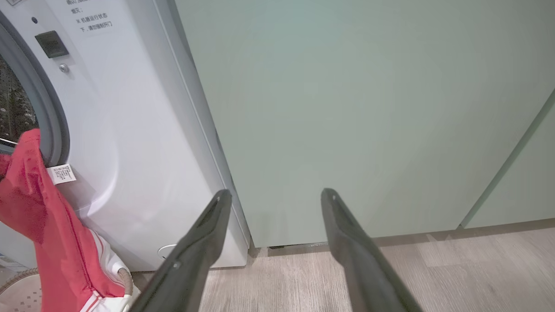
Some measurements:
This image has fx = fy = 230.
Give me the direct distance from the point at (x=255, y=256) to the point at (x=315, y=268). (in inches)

Straight line: 6.0 inches.

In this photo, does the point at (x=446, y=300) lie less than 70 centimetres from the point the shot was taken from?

yes

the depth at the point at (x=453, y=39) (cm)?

I'd say 23.6 centimetres.

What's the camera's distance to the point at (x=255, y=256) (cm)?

It's roughly 55.3 centimetres from the lens.

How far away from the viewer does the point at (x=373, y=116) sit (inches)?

Estimated at 11.3 inches.

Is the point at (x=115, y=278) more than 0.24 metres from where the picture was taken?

yes

